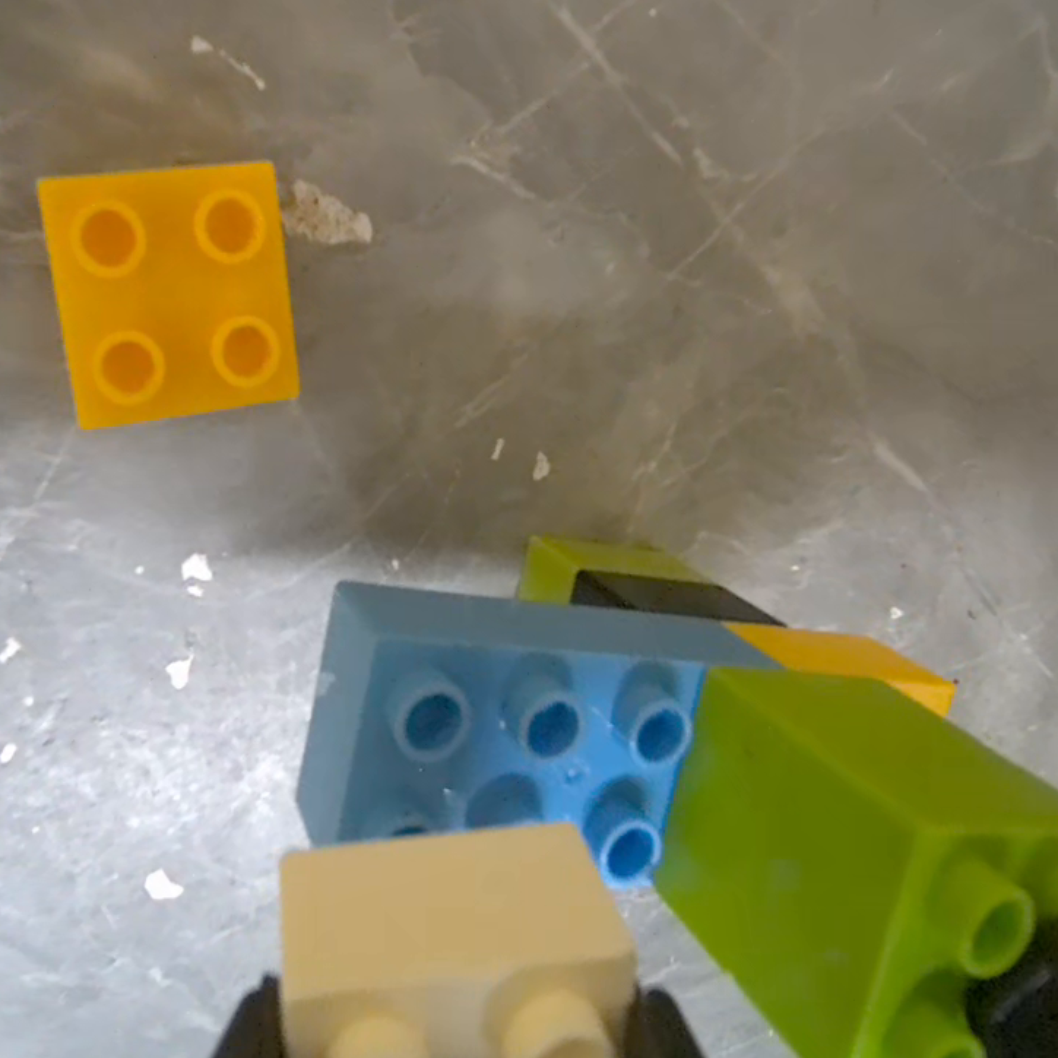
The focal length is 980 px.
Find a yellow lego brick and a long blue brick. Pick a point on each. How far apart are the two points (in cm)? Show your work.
Yellow lego brick: pixel (170, 273), depth ≈ 13.4 cm
Long blue brick: pixel (491, 712), depth ≈ 12.1 cm
Difference across the image ≈ 6.9 cm
Depth difference = 13.4 − 12.1 = 1.3 cm
Distance = √(difference across the image² + depth difference²) = √(6.9² + 1.3²) = 7.0 cm
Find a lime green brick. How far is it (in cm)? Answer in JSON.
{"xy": [871, 858], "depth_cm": 10.1}
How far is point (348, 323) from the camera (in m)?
0.164
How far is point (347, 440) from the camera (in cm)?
16.9
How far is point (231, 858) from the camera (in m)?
0.179
